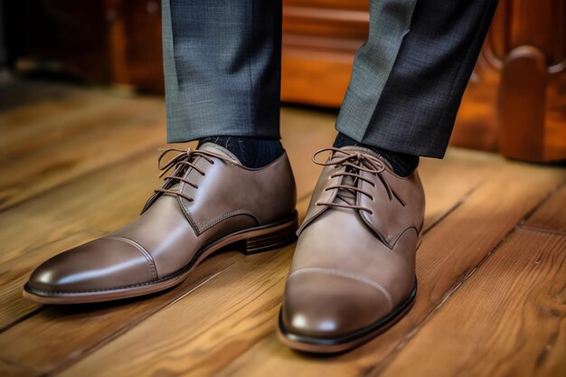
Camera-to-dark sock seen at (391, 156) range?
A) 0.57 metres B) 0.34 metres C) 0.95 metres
C

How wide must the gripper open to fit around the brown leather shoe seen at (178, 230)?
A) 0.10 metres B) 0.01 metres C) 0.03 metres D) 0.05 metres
A

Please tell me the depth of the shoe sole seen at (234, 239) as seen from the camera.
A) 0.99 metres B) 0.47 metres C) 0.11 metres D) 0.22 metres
A

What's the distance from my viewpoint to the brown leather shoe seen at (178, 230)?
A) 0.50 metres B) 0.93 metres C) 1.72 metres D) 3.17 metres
B

